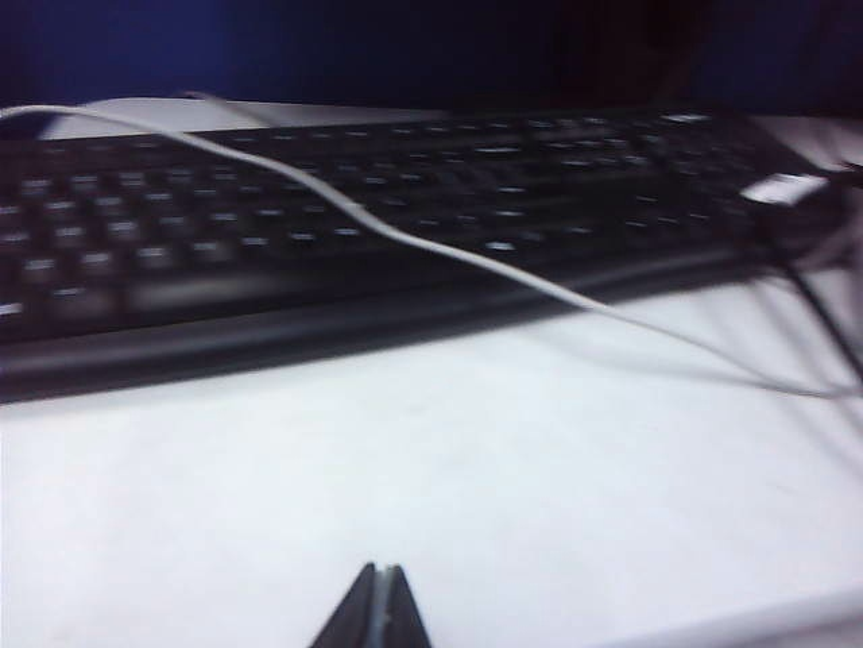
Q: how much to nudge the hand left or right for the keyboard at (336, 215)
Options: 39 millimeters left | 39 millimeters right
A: 39 millimeters left
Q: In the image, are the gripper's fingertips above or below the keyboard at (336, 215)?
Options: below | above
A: below
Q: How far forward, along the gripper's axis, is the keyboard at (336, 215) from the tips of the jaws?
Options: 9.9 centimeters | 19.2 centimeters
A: 19.2 centimeters
